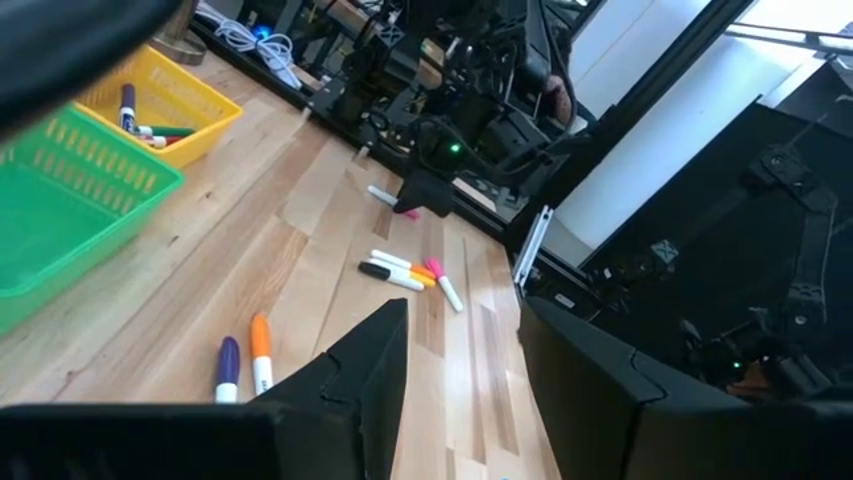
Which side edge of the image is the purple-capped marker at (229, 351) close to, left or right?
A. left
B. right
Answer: A. left
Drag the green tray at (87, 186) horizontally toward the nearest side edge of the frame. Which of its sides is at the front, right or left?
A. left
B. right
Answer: A. left
